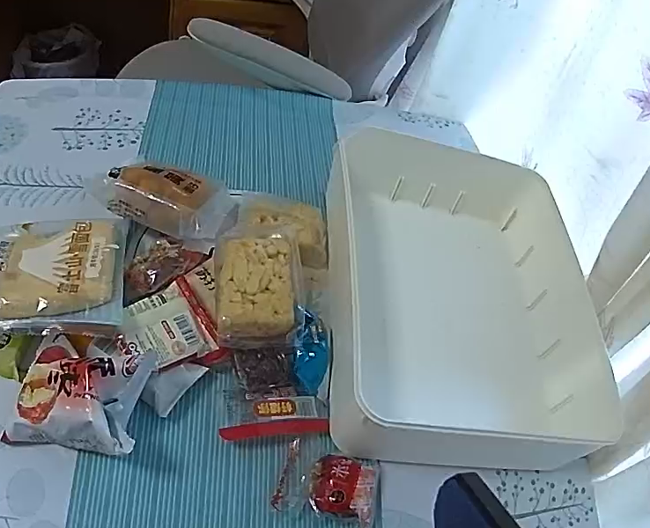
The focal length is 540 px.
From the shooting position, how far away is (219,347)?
1.346 feet

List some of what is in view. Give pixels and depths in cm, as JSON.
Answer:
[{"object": "small red packet", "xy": [338, 485], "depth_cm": 35.8}, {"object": "grey office chair", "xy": [347, 10], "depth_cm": 92.7}, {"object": "empty white plastic bin", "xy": [470, 291], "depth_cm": 55.6}]

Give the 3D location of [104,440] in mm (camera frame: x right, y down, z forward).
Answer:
(-142, 115, 320)

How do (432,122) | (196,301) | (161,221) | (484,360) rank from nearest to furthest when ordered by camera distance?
(196,301)
(161,221)
(484,360)
(432,122)

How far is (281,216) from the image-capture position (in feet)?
1.68

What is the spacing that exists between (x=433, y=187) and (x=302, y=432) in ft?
1.04

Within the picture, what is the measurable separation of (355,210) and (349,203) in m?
0.13

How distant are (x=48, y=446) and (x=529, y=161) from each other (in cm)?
60.6

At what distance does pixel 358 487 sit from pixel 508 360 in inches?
8.99

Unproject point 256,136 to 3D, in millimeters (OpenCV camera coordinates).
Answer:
(-77, -151, 629)

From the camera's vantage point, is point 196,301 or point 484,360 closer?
point 196,301

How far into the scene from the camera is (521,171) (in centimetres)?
58.0

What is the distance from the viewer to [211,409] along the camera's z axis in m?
0.40

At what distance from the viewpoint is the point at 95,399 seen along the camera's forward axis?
320mm

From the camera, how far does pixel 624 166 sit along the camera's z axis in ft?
1.56

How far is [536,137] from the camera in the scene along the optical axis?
0.63 meters

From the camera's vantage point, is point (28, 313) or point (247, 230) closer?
point (28, 313)

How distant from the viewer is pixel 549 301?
533mm
